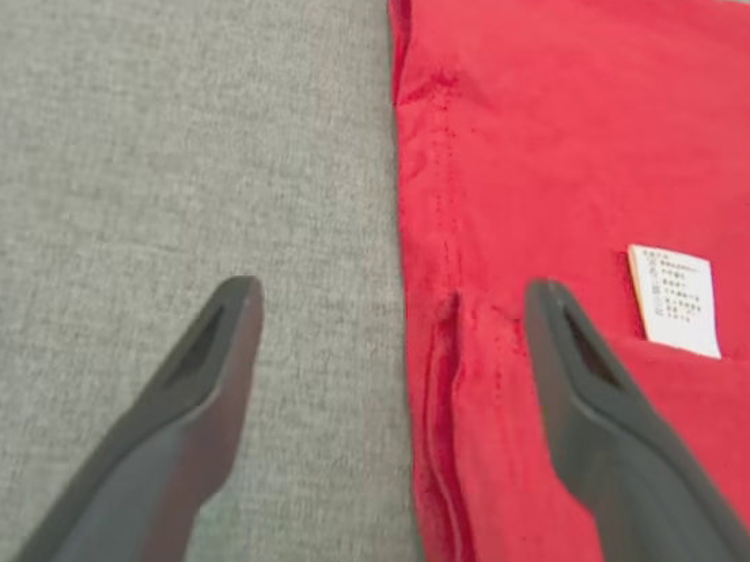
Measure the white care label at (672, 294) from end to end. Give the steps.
True size ~ 2.9 cm
Endpoints: (668, 250), (679, 348)
Size in the image = sqrt((679 - 668)**2 + (348 - 250)**2) = 99 px
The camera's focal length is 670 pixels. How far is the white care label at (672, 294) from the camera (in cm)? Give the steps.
Distance = focal length * true size / size in the image = 670 * 2.9 / 99 = 19.6 cm
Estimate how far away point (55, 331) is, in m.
0.145
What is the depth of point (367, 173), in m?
0.185
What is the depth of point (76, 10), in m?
0.187
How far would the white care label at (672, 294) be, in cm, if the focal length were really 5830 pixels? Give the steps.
Distance = focal length * true size / size in the image = 5830 * 2.9 / 99 = 170.8 cm
